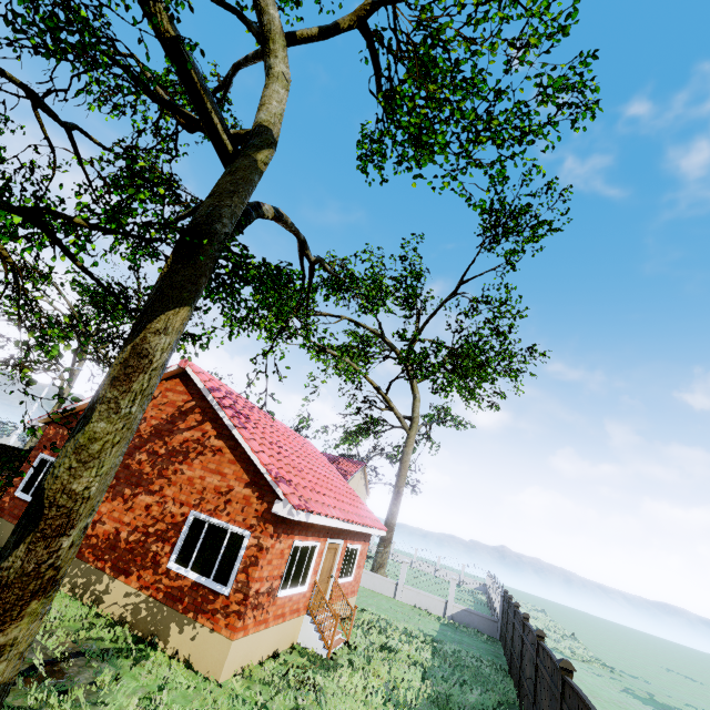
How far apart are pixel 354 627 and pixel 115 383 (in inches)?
560

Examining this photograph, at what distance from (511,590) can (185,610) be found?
244ft

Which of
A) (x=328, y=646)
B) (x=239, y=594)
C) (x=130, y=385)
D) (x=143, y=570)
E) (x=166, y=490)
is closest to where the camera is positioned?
(x=130, y=385)

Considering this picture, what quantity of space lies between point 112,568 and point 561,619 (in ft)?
174

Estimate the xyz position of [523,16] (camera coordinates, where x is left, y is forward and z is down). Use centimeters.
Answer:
(-456, 963, -920)

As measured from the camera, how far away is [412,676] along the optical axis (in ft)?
36.0

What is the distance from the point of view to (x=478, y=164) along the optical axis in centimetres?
1167

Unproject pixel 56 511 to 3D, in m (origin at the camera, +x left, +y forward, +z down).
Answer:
(3.90, 4.64, 2.05)

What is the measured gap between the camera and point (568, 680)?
21.8 ft

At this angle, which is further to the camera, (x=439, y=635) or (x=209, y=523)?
(x=439, y=635)

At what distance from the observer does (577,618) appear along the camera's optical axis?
50625 mm

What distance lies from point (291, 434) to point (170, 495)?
278 inches

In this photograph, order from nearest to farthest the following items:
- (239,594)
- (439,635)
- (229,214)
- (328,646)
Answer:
(229,214) < (239,594) < (328,646) < (439,635)

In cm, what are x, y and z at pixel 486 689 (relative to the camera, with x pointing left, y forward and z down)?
(-437, 1180, 1112)

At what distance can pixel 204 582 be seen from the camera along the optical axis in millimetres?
8672

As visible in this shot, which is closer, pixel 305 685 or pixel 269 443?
pixel 305 685

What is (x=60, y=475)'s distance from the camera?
475 cm

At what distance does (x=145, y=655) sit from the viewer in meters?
7.79

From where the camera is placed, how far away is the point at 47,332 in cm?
619

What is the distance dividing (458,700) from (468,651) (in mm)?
7001

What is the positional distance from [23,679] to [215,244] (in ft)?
26.5

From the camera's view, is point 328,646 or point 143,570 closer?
point 143,570

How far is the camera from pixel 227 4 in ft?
32.8
